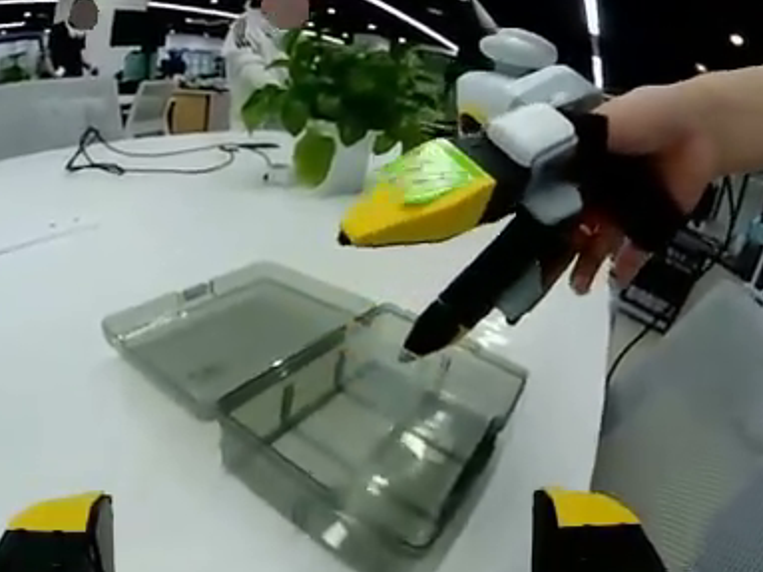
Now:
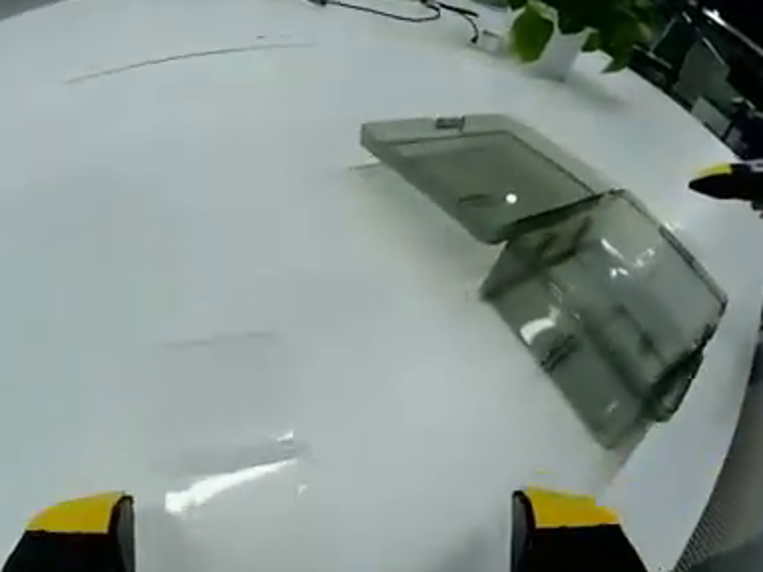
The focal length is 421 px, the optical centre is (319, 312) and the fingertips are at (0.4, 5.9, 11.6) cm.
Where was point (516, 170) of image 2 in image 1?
[271, 319]
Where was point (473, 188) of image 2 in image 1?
[203, 361]
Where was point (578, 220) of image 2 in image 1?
[332, 356]
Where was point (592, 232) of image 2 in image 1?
[356, 360]
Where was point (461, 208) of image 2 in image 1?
[185, 389]
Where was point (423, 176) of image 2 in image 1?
[147, 364]
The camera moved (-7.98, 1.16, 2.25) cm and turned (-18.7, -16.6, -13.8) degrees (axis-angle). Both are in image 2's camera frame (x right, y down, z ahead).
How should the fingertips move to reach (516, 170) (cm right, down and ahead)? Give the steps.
Match in image 1: (271, 319)
Lens distortion: too large to triangulate
Estimated depth ~ 26.0 cm
Right of the camera ~ 13.8 cm
Down from the camera ~ -10.0 cm
Offset = (right, down, depth) - fingertips = (13.8, -10.0, 26.0) - (0.4, 5.9, 11.6) = (13.4, -15.9, 14.4) cm
Between the fingers? no
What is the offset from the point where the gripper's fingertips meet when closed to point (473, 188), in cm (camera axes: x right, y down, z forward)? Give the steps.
Match in image 1: (203, 361)
Lens distortion: too large to triangulate
Estimated depth ~ 22.8 cm
Right of the camera ~ 9.0 cm
Down from the camera ~ -7.3 cm
Offset = (right, down, depth) - fingertips = (9.0, -7.3, 22.8) - (0.4, 5.9, 11.6) = (8.6, -13.2, 11.2) cm
Between the fingers? no
